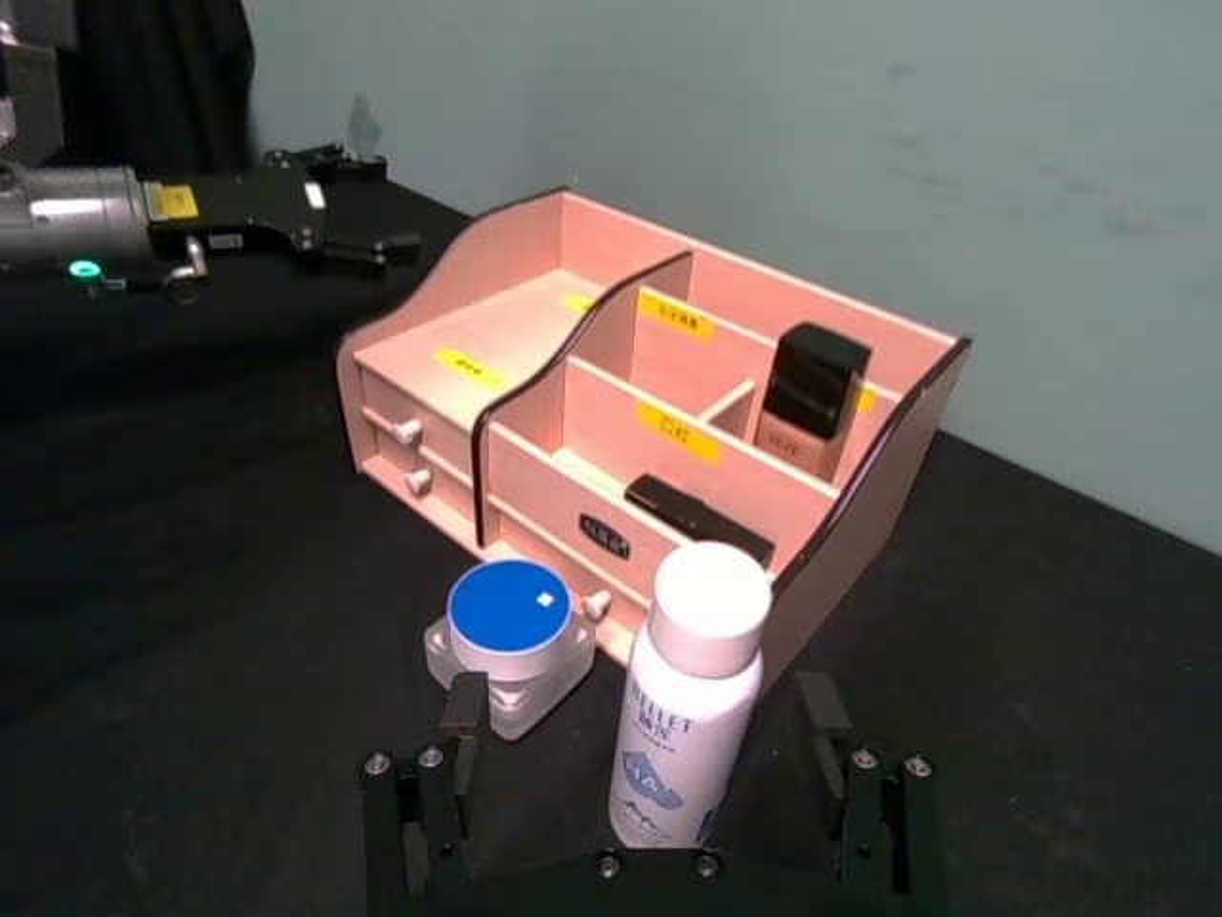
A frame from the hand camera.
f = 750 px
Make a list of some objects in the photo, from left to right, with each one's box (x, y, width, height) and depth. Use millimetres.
- pink desk organizer: [338, 191, 632, 493]; 395 mm
- jar with blue lid: [424, 560, 172, 181]; 319 mm
- white bottle: [609, 543, 162, 305]; 225 mm

